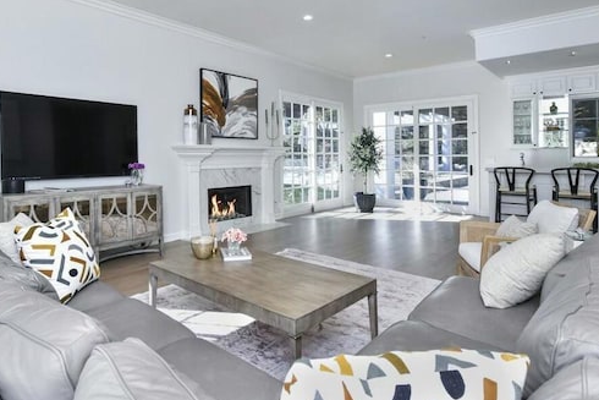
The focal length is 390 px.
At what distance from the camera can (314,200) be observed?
8.00 m

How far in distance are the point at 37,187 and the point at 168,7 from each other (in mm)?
2516

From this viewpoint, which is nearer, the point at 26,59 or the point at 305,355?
the point at 305,355

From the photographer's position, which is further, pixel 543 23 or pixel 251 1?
pixel 543 23

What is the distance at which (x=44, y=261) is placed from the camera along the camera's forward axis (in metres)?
1.86

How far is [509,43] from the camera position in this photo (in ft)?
18.4

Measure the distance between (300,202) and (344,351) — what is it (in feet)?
17.8

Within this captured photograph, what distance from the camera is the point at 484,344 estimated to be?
1593 mm

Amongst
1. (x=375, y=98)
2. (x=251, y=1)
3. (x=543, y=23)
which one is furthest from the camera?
(x=375, y=98)

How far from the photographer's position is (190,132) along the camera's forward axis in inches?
203

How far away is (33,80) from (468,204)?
24.1ft

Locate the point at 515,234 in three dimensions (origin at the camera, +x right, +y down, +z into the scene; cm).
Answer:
(142, 22, 277)

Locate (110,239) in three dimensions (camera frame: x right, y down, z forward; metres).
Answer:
(-1.99, 0.41, 4.01)

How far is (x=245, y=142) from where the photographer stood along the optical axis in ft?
20.6

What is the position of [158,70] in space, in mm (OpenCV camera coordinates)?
(-1826, -1674, 4877)

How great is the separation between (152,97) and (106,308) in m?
3.61

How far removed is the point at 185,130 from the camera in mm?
5174

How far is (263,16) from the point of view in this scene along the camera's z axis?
485 centimetres

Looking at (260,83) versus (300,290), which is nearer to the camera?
(300,290)

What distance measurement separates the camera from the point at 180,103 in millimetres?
5187

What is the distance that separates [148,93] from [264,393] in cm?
443

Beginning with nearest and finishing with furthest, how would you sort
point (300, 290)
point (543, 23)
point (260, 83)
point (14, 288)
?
point (14, 288) → point (300, 290) → point (543, 23) → point (260, 83)

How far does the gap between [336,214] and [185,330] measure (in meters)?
6.09
